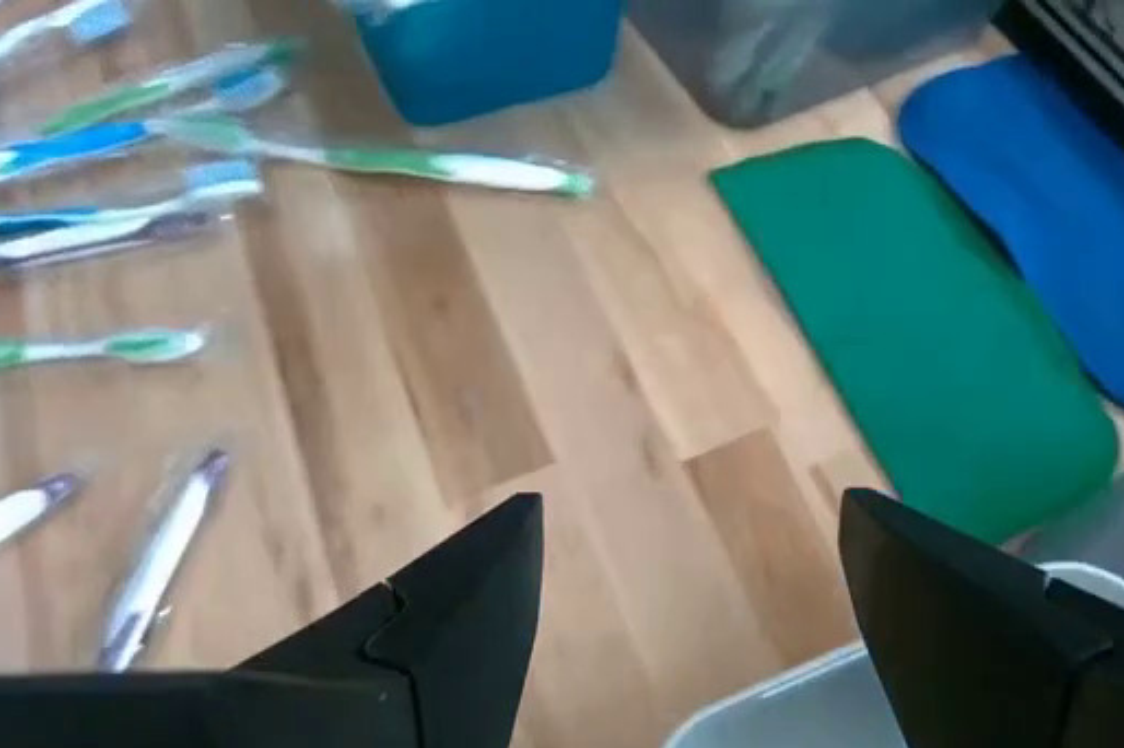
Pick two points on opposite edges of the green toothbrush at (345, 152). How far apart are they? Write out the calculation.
Physical size ~ 20.9 cm
Endpoints: (149, 123), (590, 189)
Apparent size = sqrt((590 - 149)**2 + (189 - 123)**2) = 446 px
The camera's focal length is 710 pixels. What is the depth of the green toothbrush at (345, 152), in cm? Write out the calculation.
Distance from the camera = focal length * physical size / apparent size = 710 * 20.9 / 446 = 33.3 cm
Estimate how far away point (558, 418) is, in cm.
27.4
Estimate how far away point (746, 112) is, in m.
0.338
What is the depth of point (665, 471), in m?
0.267
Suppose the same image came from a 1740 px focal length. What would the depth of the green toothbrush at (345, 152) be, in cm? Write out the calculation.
Distance from the camera = focal length * physical size / apparent size = 1740 * 20.9 / 446 = 81.5 cm
